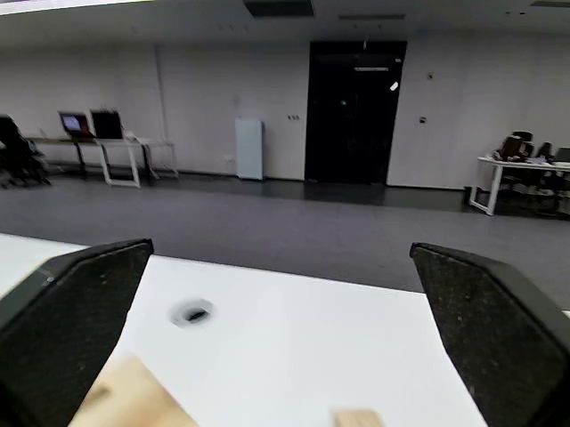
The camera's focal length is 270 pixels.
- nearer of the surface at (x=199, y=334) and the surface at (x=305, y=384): the surface at (x=305, y=384)
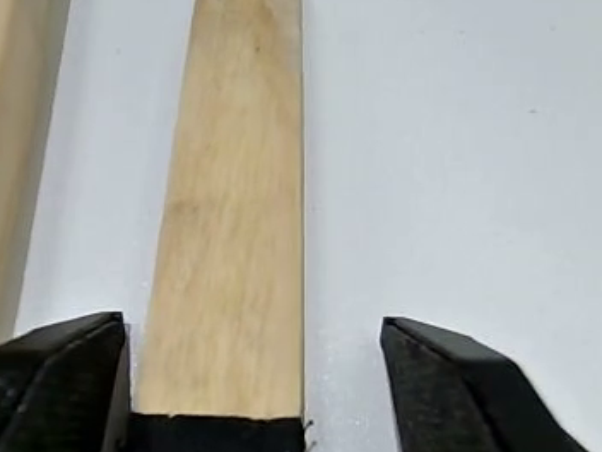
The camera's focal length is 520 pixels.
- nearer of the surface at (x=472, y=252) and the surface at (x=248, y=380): the surface at (x=248, y=380)
